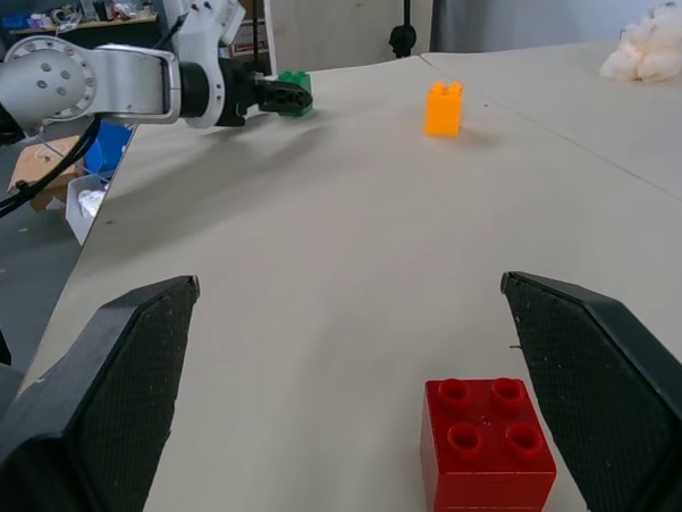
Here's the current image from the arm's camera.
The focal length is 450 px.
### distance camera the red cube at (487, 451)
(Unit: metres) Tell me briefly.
About 0.125 metres from the camera.

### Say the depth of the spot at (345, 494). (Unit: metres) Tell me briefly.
About 0.154 metres from the camera.

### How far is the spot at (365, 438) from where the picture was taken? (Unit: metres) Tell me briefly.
0.170 metres or so.

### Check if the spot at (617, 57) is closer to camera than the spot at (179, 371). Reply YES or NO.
NO

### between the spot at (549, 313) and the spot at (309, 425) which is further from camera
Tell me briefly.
Probably the spot at (309, 425).

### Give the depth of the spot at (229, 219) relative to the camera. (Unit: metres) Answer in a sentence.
I'd estimate 0.314 metres.

